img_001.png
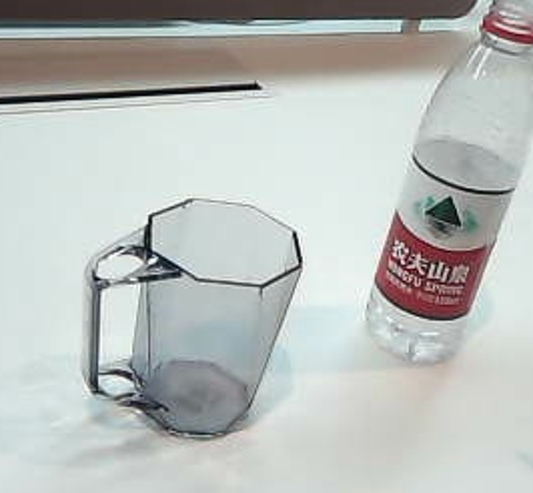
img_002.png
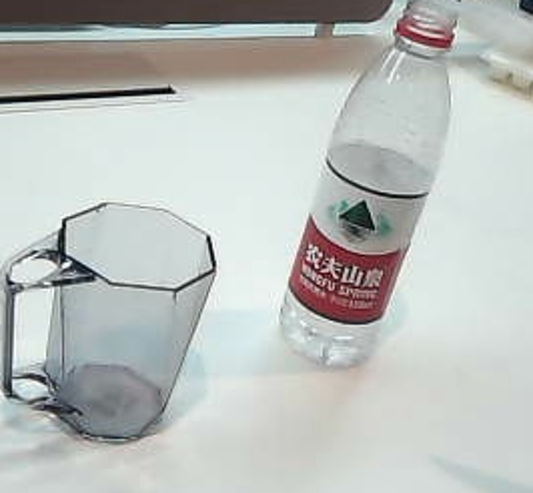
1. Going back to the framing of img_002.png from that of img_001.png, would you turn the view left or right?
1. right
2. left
1
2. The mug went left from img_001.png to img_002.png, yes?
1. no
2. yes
2
